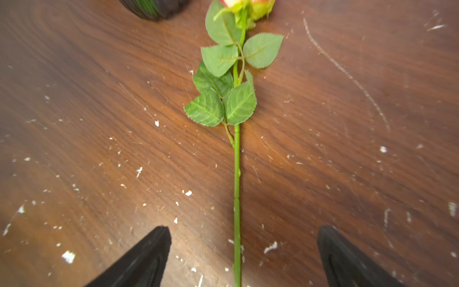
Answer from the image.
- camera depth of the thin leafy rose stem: 16.6 cm
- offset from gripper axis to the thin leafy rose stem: right by 0.3 cm and up by 6.9 cm
